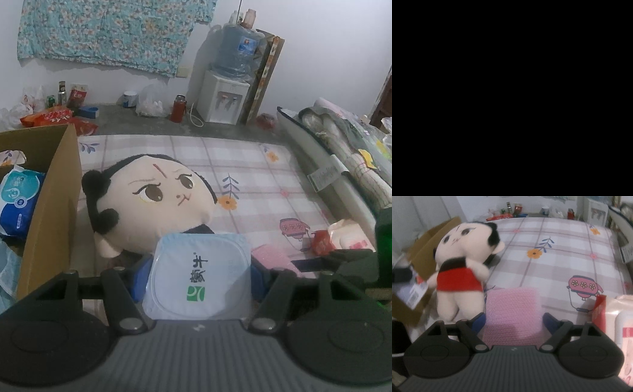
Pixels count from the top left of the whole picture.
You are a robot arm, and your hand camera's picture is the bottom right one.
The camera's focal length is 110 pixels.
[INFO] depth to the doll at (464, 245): 16.5 cm
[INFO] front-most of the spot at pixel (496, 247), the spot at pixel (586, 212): the spot at pixel (496, 247)
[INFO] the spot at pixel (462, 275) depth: 15.8 cm
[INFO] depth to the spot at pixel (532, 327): 11.7 cm
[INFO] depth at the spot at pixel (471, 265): 16.3 cm
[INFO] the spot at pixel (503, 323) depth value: 12.1 cm
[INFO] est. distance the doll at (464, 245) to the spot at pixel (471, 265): 3.9 cm
